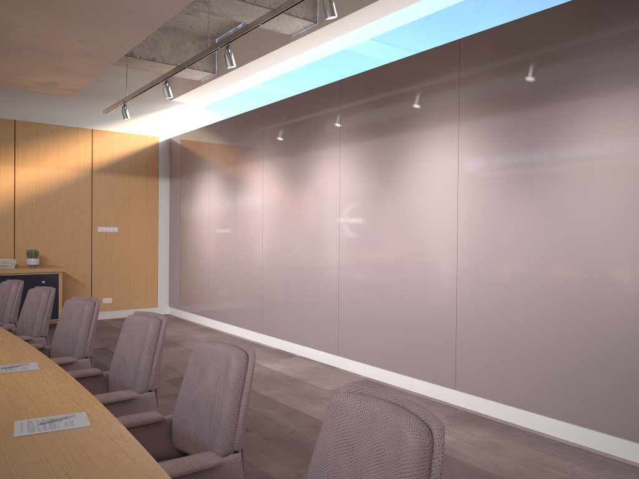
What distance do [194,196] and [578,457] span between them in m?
6.67

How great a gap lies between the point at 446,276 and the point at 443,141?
3.77 ft

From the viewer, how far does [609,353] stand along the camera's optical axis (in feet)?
11.8

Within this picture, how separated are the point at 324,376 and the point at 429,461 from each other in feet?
13.9

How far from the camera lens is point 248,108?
8.04 metres

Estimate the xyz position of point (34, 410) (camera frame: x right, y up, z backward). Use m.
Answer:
(-1.06, -0.64, -2.06)

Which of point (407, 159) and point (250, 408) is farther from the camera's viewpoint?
point (407, 159)

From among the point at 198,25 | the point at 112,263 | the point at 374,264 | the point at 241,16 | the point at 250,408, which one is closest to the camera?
the point at 250,408

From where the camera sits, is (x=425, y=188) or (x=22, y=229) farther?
(x=22, y=229)

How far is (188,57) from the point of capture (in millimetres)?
7891

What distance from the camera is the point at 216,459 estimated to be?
1.95m

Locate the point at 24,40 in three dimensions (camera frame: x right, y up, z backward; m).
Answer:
(-2.60, 1.76, -4.89)

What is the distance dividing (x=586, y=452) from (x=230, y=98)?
22.2 ft

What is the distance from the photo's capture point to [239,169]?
24.8 feet

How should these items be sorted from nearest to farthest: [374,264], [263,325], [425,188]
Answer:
[425,188] < [374,264] < [263,325]

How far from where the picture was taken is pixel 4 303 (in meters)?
5.10

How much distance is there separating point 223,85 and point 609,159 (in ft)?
20.4

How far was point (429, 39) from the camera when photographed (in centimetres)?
527

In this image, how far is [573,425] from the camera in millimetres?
3796

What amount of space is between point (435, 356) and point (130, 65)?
5.86 meters

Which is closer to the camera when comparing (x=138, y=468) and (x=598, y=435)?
(x=138, y=468)

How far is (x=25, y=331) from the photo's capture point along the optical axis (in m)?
4.51

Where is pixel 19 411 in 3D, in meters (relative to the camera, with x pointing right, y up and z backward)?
(-1.10, -0.64, -2.04)
